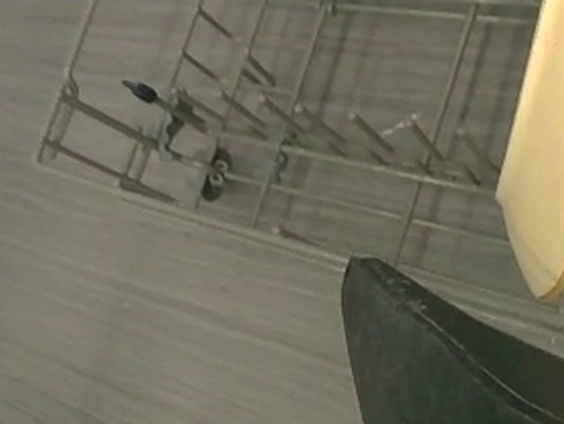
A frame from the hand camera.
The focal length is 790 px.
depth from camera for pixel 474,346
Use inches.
4.0
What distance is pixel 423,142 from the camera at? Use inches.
17.8
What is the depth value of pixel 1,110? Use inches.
25.6
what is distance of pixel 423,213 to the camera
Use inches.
18.3
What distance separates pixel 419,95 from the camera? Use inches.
19.0
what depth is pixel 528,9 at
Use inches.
17.9
